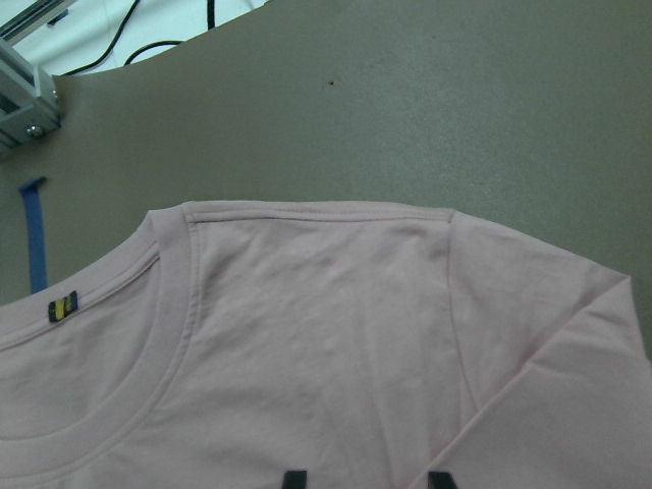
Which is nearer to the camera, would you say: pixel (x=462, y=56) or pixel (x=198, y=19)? pixel (x=462, y=56)
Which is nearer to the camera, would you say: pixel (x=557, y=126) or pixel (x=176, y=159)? pixel (x=557, y=126)
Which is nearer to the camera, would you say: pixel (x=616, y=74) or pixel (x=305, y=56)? pixel (x=616, y=74)
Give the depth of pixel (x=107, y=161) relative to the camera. around 27.3cm
